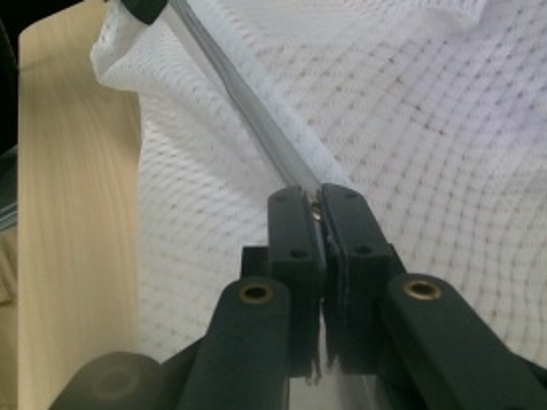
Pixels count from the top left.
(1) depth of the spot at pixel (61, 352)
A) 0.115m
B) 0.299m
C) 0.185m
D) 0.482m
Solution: C) 0.185m
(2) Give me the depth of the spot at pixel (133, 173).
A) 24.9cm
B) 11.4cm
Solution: A) 24.9cm
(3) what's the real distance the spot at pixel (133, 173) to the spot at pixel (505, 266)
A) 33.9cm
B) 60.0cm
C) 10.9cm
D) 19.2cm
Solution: D) 19.2cm
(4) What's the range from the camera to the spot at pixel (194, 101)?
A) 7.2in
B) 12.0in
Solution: A) 7.2in
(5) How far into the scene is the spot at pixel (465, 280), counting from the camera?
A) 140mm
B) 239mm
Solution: A) 140mm
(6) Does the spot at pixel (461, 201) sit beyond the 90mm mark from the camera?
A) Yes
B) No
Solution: A) Yes
